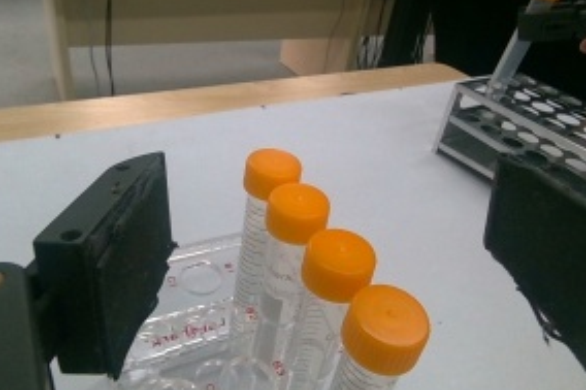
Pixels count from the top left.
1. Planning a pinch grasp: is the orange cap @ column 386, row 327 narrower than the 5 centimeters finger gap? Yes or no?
Yes
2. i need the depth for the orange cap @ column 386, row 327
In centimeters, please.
About 11.0 centimeters
